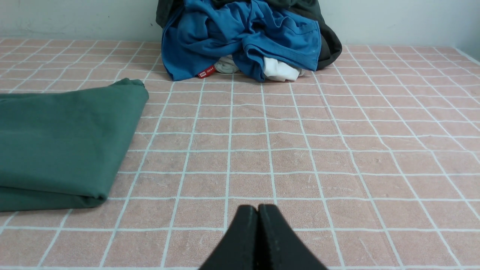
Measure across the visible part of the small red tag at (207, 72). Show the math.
Actual size ~ 3.2 cm
Opposite edges: (199, 77), (214, 68)
Apparent size = sqrt((214 - 199)**2 + (77 - 68)**2) = 17 px
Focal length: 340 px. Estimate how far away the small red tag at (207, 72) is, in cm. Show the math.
Depth = focal length * actual size / apparent size = 340 * 3.2 / 17 = 64.0 cm
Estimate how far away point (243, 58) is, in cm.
56.6
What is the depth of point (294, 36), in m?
0.566
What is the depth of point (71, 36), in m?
0.741
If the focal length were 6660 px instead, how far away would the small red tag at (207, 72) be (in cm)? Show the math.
Depth = focal length * actual size / apparent size = 6660 * 3.2 / 17 = 1253.6 cm
